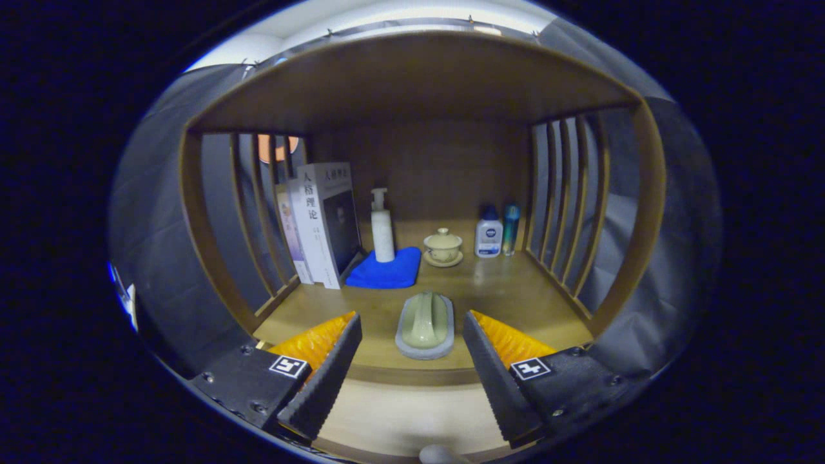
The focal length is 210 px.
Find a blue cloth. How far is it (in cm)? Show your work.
Pixel: (394, 274)
Edge pixels: (352, 271), (419, 266)
Span in the image = √((419 − 352)² + (271 − 266)²) = 67 px
Real span ≈ 13.3 cm
Distance = focal length × real span ÷ span in the image = 210 × 13.3 ÷ 67 = 41.7 cm
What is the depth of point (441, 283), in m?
0.377
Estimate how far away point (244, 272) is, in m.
0.660
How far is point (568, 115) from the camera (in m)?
0.205
